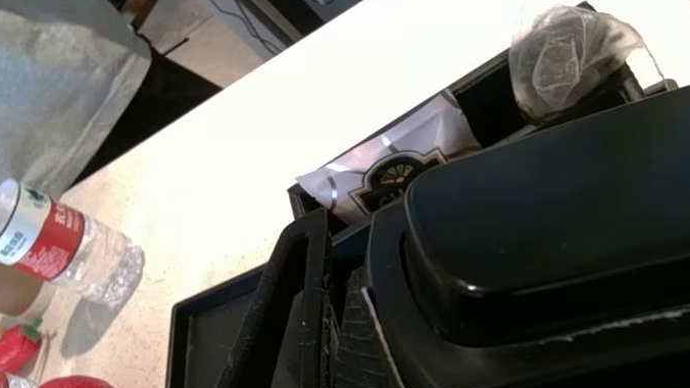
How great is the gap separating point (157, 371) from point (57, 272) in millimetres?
119

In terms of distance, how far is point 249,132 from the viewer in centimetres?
55.8

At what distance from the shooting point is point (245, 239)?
1.634ft

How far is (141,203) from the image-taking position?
0.616 meters

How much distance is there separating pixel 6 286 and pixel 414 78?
1.408 feet

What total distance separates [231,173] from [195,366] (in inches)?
6.52

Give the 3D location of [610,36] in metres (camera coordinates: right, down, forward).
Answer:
(0.102, -0.060, 0.263)

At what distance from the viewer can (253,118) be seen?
56.2 centimetres

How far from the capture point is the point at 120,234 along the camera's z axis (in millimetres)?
566

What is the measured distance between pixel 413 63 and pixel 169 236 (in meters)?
0.251

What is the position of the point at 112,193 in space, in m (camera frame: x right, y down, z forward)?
(-0.234, 0.001, 0.663)

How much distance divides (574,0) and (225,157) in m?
0.296

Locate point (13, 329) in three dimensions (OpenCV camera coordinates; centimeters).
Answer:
(-30.8, 12.5, 59.5)

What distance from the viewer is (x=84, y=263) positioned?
53.0cm

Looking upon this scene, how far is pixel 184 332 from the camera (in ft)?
1.566

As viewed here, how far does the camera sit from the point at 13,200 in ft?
1.622

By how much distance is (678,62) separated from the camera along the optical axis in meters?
0.359
